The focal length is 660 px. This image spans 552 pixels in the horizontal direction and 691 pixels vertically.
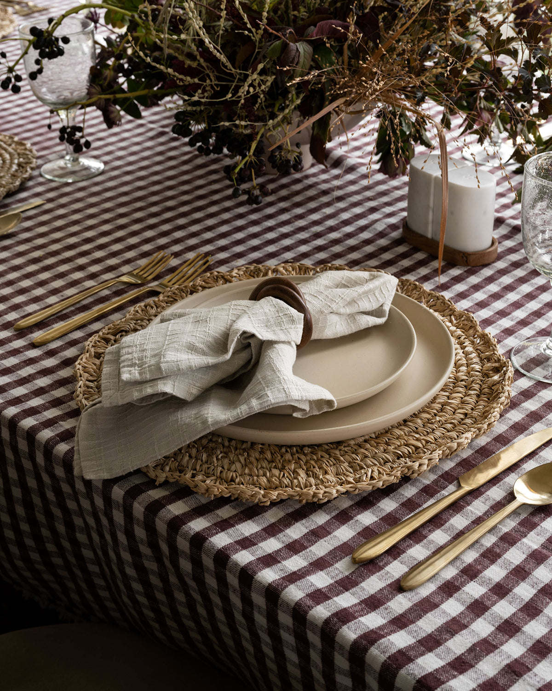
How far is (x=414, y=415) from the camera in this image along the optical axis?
661 mm

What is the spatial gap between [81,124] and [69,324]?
752mm

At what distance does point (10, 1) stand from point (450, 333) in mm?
2051

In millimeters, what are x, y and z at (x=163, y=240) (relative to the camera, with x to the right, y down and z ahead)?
(-179, -166, 1052)

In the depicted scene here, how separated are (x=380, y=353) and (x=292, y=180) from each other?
60 cm

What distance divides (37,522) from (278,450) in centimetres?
34

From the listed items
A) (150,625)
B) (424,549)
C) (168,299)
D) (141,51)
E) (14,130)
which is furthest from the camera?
(14,130)

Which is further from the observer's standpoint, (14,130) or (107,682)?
(14,130)

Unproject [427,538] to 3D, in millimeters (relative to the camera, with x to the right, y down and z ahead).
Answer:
(128, 164, 562)

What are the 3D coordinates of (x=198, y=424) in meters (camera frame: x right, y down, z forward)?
(-0.07, 0.07, 0.58)

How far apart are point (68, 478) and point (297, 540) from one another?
0.25 m

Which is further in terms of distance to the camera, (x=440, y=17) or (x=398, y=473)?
(x=440, y=17)

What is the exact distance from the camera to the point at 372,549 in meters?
0.54

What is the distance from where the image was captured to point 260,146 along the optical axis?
1.01 m

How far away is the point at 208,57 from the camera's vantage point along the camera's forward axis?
3.21 feet

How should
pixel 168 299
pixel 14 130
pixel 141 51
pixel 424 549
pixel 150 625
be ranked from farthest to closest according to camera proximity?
1. pixel 14 130
2. pixel 141 51
3. pixel 168 299
4. pixel 150 625
5. pixel 424 549

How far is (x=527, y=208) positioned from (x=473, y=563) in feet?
1.21

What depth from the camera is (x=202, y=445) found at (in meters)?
0.63

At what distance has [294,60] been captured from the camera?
87 centimetres

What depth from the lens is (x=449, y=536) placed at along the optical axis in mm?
564

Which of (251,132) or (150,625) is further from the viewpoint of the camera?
(251,132)

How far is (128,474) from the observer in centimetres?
63

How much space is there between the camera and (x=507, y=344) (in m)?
0.79
